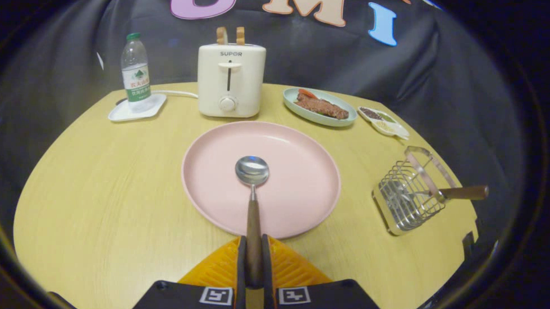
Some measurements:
The z-distance from the camera to the point at (269, 256) is 10.5 cm.
The camera is separated from the point at (303, 95) by 49.9 cm.
Looking through the camera, the point at (328, 259) is about 16.7 cm away.
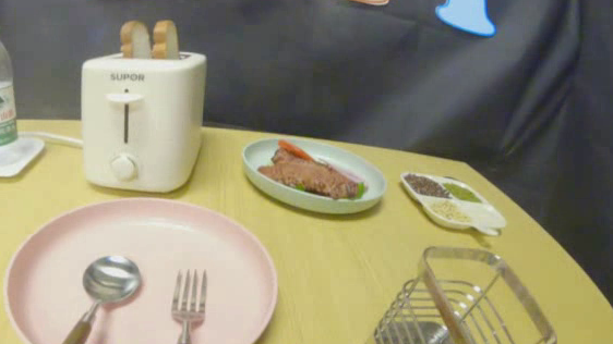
The z-distance from the camera to the point at (0, 101) is 33.1 cm.
The camera is separated from the point at (79, 90) by 68.0 cm.
Looking through the camera, the point at (183, 174) is about 39.4 cm away.
